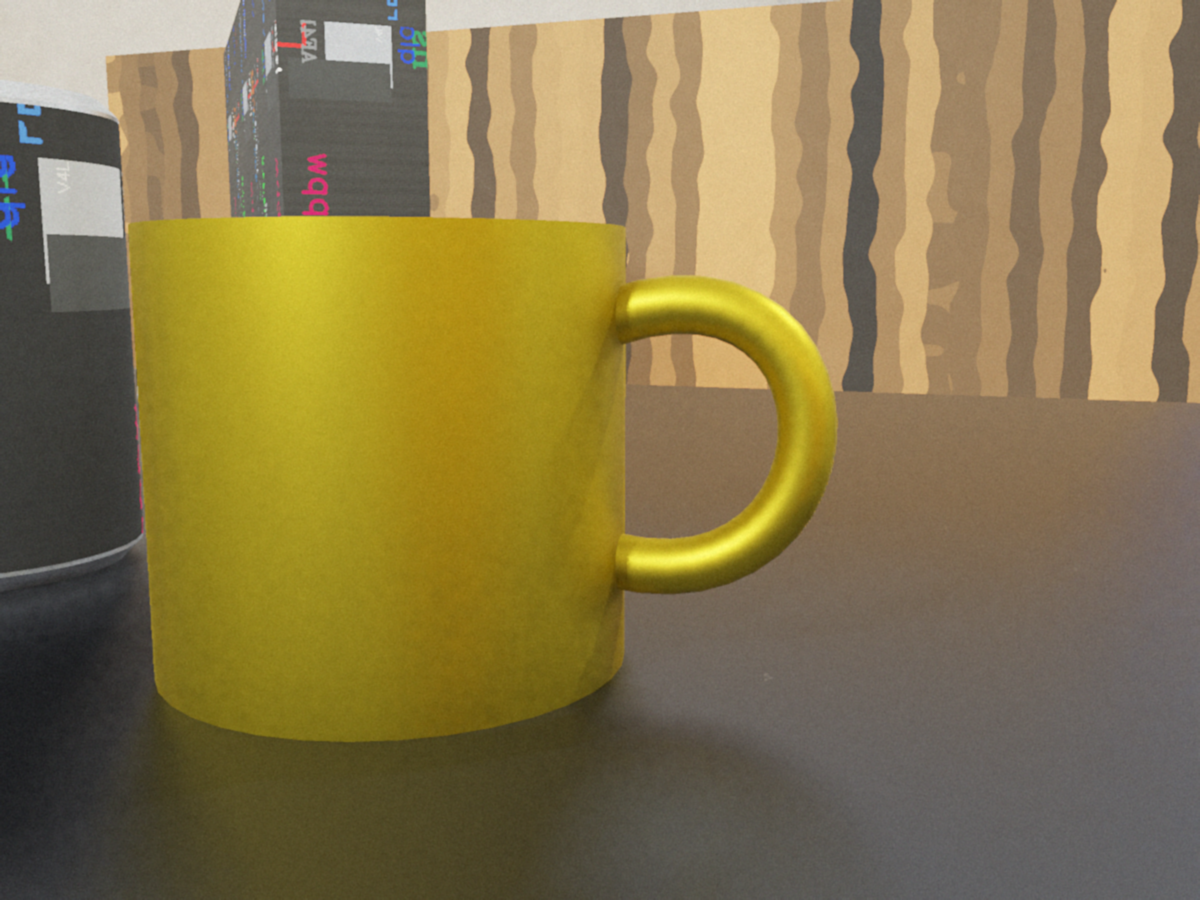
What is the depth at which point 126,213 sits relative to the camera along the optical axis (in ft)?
4.12

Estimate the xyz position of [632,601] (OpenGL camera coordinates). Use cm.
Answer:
(0.7, -3.2, -25.2)

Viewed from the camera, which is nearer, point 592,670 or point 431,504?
point 431,504

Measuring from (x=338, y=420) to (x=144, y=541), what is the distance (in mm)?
164

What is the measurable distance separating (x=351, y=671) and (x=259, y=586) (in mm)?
19

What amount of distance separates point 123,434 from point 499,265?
0.15 m

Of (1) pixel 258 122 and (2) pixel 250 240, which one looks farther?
(1) pixel 258 122

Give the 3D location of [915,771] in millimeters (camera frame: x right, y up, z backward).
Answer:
(45, -45, -166)

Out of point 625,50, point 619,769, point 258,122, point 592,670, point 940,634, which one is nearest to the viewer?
point 619,769

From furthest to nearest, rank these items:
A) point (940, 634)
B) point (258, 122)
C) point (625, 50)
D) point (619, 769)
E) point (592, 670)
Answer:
point (625, 50)
point (258, 122)
point (940, 634)
point (592, 670)
point (619, 769)

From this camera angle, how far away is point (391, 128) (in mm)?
426

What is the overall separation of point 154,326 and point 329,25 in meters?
0.27

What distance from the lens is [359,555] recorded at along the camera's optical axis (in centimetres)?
17.3

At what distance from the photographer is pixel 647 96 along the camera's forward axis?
1051 mm

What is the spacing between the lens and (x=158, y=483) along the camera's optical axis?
186mm

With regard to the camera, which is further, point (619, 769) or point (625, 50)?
point (625, 50)

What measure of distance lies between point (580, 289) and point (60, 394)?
0.459 feet

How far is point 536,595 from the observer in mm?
184

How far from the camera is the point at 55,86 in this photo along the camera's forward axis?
10.248ft

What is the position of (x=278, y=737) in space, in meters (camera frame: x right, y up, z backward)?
(-0.049, -0.044, -0.178)

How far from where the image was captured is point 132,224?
0.18m

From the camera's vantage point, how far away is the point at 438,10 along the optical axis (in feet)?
11.85

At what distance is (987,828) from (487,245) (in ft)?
0.34
